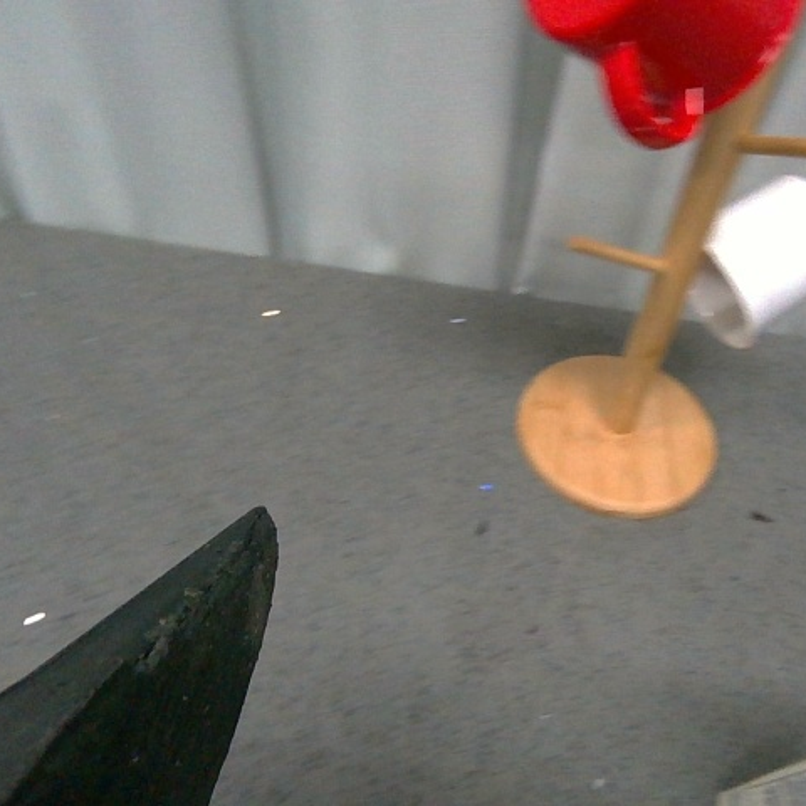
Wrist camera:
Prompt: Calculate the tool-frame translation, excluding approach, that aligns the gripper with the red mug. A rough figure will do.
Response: Right by 51 mm, up by 58 mm.

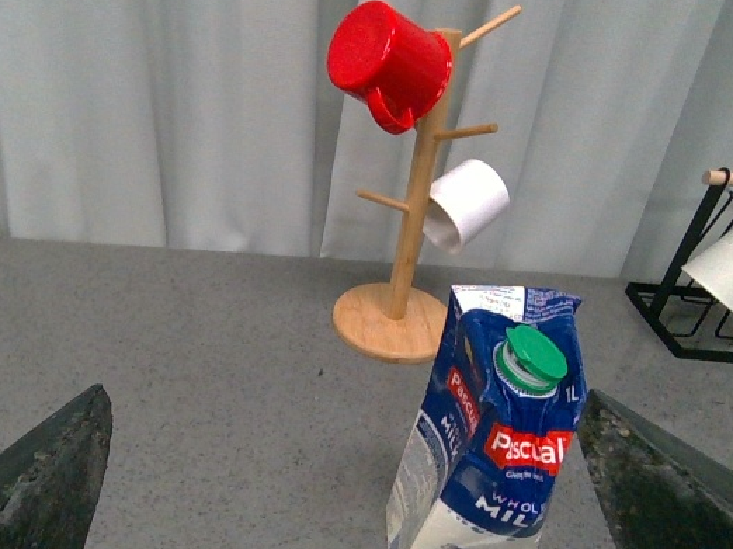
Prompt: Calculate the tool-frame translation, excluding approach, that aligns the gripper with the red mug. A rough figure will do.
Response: Right by 63 mm, up by 17 mm.

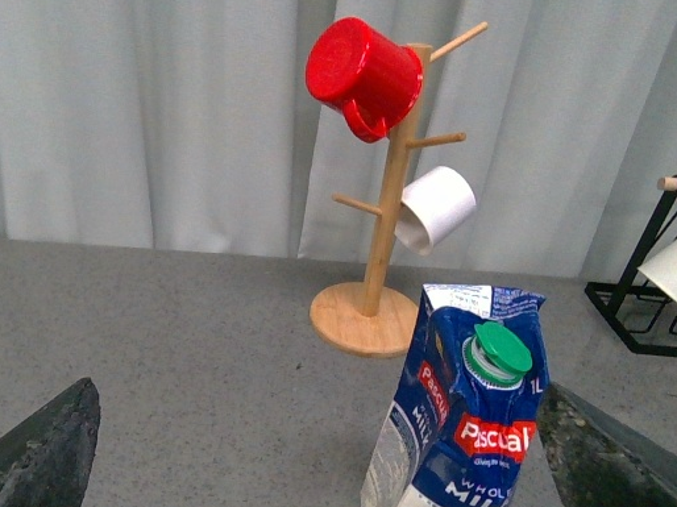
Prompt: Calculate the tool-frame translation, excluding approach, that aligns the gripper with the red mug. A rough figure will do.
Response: Right by 62 mm, up by 19 mm.

